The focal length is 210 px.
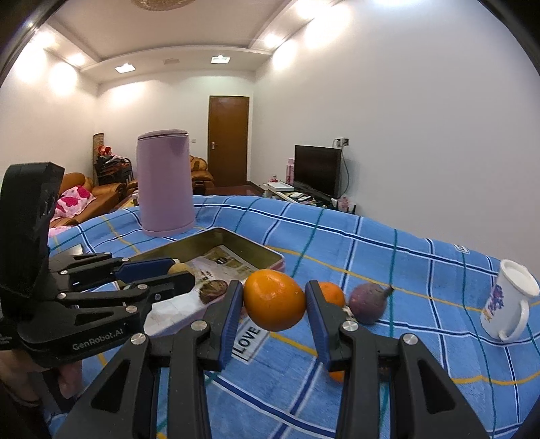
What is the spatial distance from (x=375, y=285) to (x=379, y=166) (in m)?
1.469

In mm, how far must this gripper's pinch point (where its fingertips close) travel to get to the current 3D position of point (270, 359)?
99

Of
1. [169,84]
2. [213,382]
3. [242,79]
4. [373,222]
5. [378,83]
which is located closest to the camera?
[213,382]

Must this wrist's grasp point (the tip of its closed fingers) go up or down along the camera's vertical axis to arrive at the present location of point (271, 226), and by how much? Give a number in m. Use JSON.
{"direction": "up", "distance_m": 0.048}

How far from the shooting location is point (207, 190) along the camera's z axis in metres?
3.361

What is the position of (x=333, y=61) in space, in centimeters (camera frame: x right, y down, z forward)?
(63.2, -174.7, 151.8)

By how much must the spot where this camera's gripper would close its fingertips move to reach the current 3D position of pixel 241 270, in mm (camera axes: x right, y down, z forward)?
(-48, 22, 184)

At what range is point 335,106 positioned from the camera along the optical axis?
5.528 feet

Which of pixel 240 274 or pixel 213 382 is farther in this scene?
pixel 240 274

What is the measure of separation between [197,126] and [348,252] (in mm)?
4366

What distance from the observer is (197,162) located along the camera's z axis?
3.539 m

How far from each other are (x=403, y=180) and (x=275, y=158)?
7.439 ft

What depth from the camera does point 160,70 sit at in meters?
2.854

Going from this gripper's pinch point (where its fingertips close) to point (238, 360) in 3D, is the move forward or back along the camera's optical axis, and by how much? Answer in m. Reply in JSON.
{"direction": "forward", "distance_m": 0.042}

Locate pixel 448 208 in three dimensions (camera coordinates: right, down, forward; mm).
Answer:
(1056, -146, 901)

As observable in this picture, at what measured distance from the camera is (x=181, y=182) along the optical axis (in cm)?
40.5

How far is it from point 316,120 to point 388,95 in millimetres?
1005

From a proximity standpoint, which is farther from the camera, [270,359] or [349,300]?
[349,300]

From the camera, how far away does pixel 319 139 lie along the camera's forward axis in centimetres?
203.4

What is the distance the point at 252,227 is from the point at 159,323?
259mm

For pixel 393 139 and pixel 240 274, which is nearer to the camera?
pixel 240 274

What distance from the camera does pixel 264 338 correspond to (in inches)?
7.89

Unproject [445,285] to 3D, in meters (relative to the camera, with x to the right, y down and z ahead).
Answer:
(0.294, 0.090, 0.252)

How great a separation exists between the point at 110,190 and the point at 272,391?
3.556 m

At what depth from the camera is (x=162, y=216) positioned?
40.1 centimetres

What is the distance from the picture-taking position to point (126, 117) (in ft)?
9.856

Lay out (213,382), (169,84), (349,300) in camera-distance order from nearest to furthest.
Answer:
(213,382) < (349,300) < (169,84)
